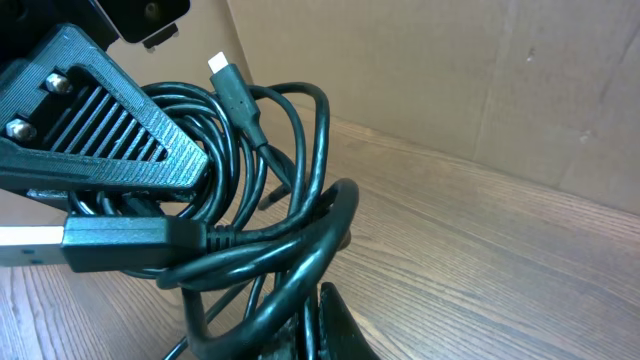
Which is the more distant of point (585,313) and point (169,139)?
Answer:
When point (585,313) and point (169,139) are compared by camera distance, the farther is point (585,313).
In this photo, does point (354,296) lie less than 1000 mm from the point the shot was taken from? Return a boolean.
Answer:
true
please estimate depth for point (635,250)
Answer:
The distance from the camera to point (635,250) comes out to 465 mm.
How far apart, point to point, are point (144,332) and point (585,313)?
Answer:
The distance separating point (144,332) and point (585,313) is roughly 647 mm.
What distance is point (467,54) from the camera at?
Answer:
The camera is separated from point (467,54) by 519 mm.
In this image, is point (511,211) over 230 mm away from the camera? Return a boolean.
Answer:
true
